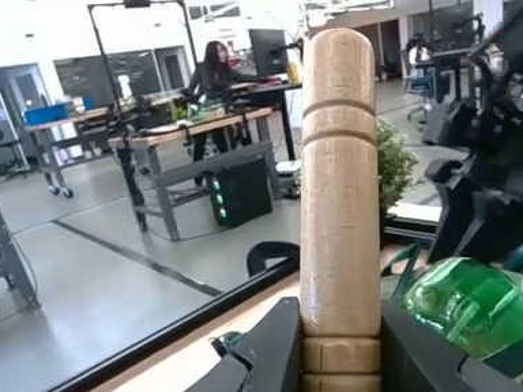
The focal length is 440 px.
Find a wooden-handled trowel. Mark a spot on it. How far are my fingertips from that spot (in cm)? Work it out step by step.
Where the fingertips would meet: at (340, 325), depth ≈ 11.0 cm
Wooden-handled trowel: at (341, 232), depth ≈ 9.1 cm
Ahead = object depth − fingertip depth = 9.1 − 11.0 = -1.9 cm
Right of the fingertips ≈ -0.2 cm
Down from the fingertips ≈ -2.2 cm
Distance = √(ahead² + right² + down²) = √((-1.9)² + (-0.2)² + (-2.2)²) = 2.9 cm
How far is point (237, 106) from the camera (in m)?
3.711
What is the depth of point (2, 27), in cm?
426.9
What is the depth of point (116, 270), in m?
3.219
